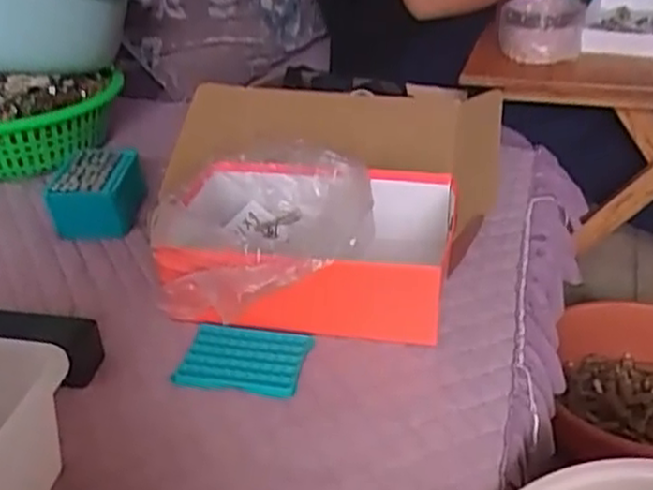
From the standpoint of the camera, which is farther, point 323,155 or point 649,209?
point 649,209

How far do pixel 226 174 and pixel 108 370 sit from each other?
28.6cm

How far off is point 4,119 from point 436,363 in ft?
2.23

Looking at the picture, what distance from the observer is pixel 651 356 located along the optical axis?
1.25 m

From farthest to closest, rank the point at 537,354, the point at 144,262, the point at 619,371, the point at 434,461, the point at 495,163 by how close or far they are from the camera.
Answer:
the point at 619,371 > the point at 495,163 > the point at 144,262 > the point at 537,354 > the point at 434,461

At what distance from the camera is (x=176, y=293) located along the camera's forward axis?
0.74 meters

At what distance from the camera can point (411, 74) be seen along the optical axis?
1438 mm

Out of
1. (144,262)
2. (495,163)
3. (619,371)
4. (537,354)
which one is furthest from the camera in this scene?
(619,371)

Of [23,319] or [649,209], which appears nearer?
[23,319]

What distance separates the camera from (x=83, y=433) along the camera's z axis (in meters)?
0.66

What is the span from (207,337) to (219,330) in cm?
1.6

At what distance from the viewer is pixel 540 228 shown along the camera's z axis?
0.95 meters

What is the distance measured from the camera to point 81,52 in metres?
1.06

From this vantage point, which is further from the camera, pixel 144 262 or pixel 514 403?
pixel 144 262

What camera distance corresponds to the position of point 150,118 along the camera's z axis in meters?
1.32

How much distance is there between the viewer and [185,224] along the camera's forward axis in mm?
779

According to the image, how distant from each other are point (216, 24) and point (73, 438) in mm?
906

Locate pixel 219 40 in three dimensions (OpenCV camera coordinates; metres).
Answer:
(-0.198, -0.379, 1.373)

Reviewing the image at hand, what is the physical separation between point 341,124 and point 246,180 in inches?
10.24

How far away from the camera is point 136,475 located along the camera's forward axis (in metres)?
0.63

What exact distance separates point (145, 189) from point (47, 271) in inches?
7.10

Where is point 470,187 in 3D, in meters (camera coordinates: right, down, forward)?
(0.222, -0.088, 1.147)

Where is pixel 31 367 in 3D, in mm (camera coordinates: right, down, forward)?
(-244, 102, 607)
